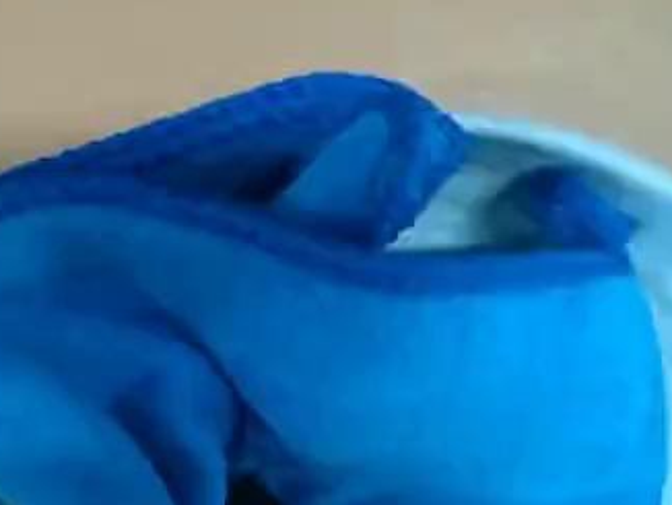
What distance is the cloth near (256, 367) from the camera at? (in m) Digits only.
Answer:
0.136
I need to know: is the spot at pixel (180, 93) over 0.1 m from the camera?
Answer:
Yes.
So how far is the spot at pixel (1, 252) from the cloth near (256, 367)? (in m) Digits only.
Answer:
0.047
